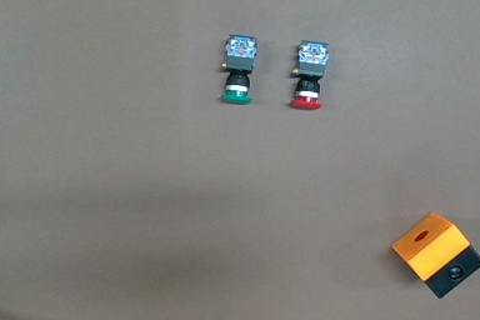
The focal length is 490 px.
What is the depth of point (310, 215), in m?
0.648
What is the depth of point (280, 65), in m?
0.611
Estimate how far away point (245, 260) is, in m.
0.660
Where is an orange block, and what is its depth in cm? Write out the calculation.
Location: (435, 240)
Opposite edges: (408, 264), (454, 225)
Size in pixels = √((454 − 408)² + (264 − 225)²) = 60 px
Actual size ≈ 7.1 cm
Depth = focal length × actual size / size in pixels = 490 × 7.1 / 60 = 58.0 cm
